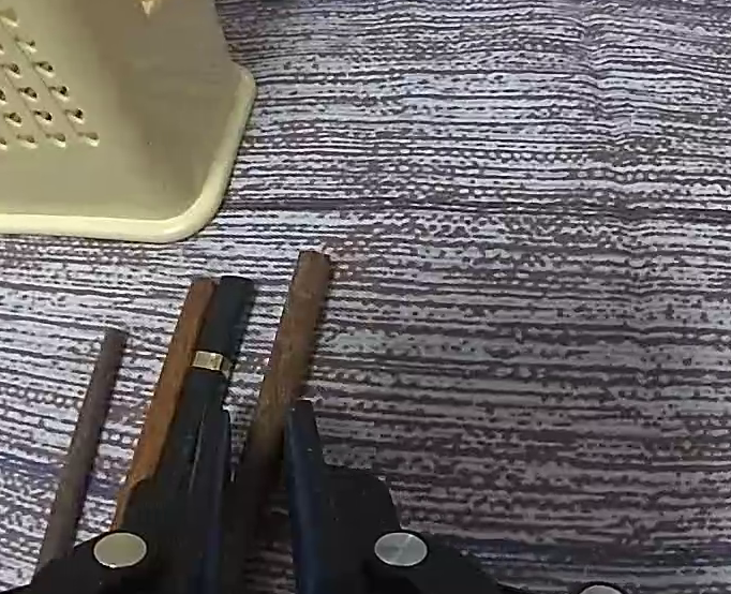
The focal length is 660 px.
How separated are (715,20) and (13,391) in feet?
0.74

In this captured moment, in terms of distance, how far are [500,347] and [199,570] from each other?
81 mm

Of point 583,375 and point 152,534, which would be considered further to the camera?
point 583,375

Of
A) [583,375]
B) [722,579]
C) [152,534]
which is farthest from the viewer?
[583,375]

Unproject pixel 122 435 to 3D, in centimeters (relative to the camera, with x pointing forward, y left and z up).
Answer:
(13.5, 5.2, -3.1)

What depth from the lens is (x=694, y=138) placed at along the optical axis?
0.499ft

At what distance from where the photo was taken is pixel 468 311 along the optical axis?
0.460ft

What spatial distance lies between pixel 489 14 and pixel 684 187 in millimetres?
80

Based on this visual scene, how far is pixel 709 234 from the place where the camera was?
0.14m

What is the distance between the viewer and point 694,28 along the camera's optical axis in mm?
172

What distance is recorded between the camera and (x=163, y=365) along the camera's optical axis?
0.467 feet

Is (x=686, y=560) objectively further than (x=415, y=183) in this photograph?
No

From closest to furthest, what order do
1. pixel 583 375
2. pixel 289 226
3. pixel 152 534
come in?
pixel 152 534 → pixel 583 375 → pixel 289 226

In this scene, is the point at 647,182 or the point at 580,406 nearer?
the point at 580,406

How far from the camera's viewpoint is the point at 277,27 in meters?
0.19

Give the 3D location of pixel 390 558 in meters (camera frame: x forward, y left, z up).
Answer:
(0.077, -0.004, -0.032)

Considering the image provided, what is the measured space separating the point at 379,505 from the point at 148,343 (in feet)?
0.25

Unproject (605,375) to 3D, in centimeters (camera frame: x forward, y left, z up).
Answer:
(12.8, -4.9, -1.6)

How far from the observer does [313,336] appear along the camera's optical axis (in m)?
0.14

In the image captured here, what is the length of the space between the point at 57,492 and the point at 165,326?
4.6 cm

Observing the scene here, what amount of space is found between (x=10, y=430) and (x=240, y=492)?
62 millimetres

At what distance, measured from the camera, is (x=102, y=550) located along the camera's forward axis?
71mm

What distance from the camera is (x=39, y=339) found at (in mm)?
149
